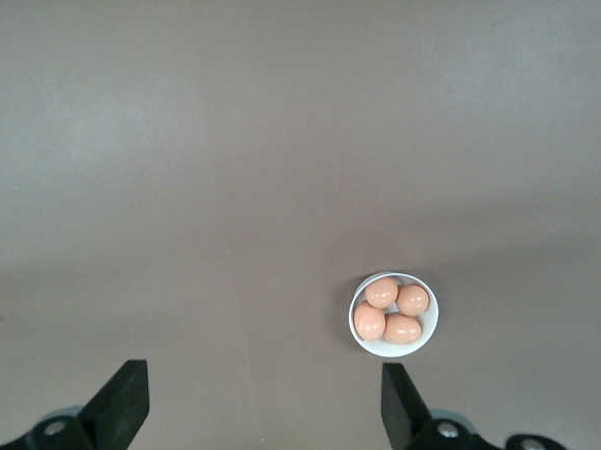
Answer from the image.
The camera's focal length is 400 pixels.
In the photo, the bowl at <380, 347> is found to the right of the gripper.
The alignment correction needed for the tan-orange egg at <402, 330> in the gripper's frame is 150 millimetres to the right and 110 millimetres down.
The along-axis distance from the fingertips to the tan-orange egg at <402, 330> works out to 325 millimetres.
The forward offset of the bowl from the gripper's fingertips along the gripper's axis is 351 millimetres.
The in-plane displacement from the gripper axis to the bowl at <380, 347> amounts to 128 millimetres to the right and 144 millimetres down.
